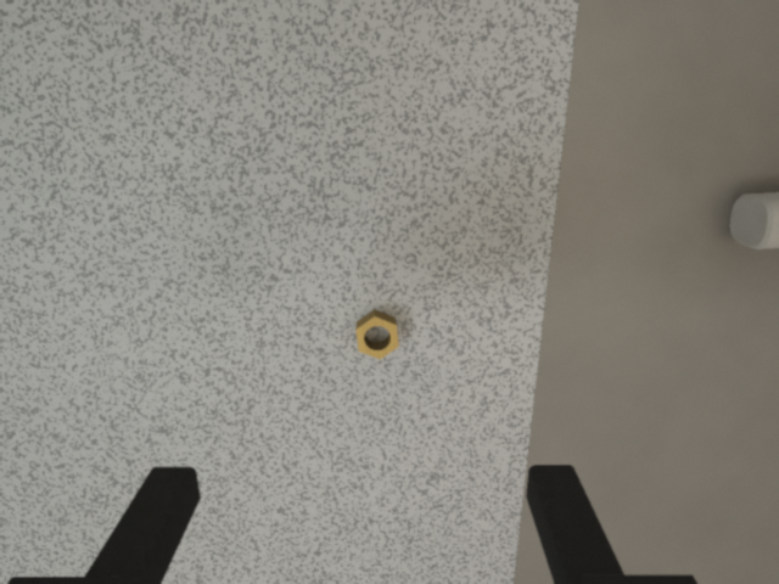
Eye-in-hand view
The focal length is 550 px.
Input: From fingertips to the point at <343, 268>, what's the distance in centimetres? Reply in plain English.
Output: Straight-line range from the fingertips to the point at <343, 268>: 11.5 cm.
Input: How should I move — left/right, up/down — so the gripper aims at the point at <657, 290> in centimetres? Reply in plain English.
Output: The planar move that aligns the end effector with the point at <657, 290> is 13.8 cm right and 2.0 cm up.
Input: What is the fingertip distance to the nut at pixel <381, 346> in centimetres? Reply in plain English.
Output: The nut at pixel <381, 346> is located 10.3 cm from the end effector's fingertips.
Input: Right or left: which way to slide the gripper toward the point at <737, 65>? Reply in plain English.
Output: Relative to the end effector, the point at <737, 65> falls on the right.
